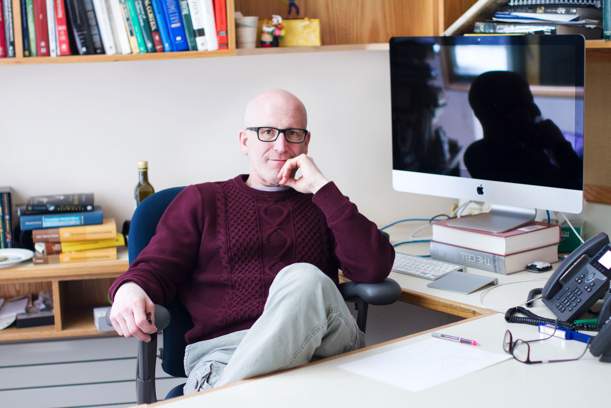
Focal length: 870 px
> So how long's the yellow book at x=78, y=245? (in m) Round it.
0.3 m.
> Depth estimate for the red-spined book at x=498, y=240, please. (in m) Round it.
2.2 m.
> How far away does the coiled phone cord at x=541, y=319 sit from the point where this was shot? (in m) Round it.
1.9 m.
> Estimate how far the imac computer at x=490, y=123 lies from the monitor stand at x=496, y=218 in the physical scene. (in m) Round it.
0.3 m.
